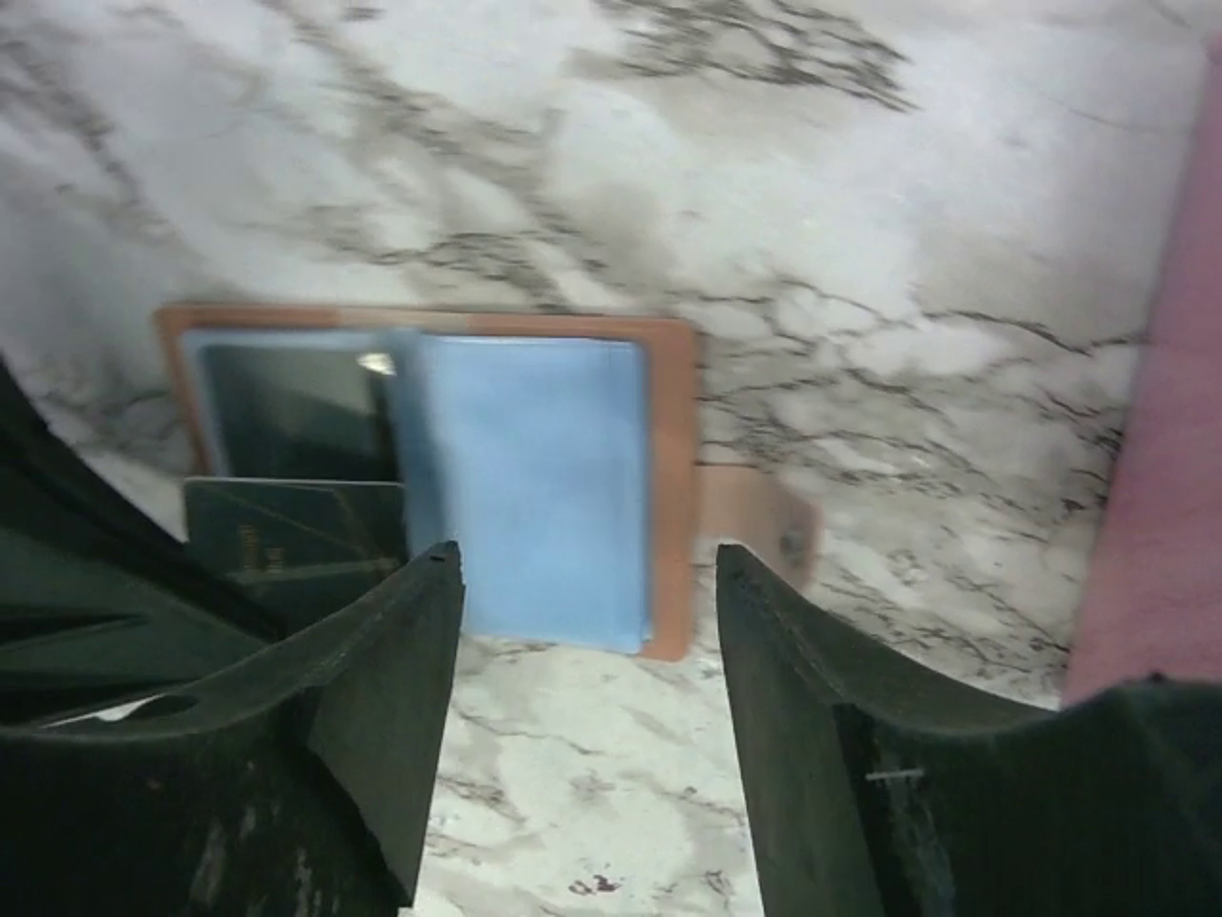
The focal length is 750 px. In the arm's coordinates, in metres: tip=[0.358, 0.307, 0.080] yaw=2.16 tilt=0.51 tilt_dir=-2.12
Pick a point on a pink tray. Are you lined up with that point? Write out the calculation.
Pink tray: at (1158, 478)
Going straight down, the gripper lands at: (644, 455)
Offset right in the picture ≈ 0.119 m
Offset up in the picture ≈ 0.007 m (measured in the arm's xy plane; from this camera angle, the point appears below the landing spot)
Picture right, in the arm's axes = (cos(yaw), sin(yaw)) = (cos(2.16), sin(2.16)) = (-0.556, 0.831)
Picture up, in the arm's axes = (-sin(yaw), cos(yaw)) = (-0.831, -0.556)
Move = offset right × picture right + offset up × picture up = 0.119 × (-0.556, 0.831) + 0.007 × (-0.831, -0.556) = (-0.072, 0.095) m
Goal = tip + move = (0.358, 0.307) + (-0.072, 0.095) = (0.286, 0.402) m
Distance to move = √((-0.072)² + 0.095²) = 0.119 m
Lined up (within 0.02 m)? 0.119 ≥ 0.02, so no
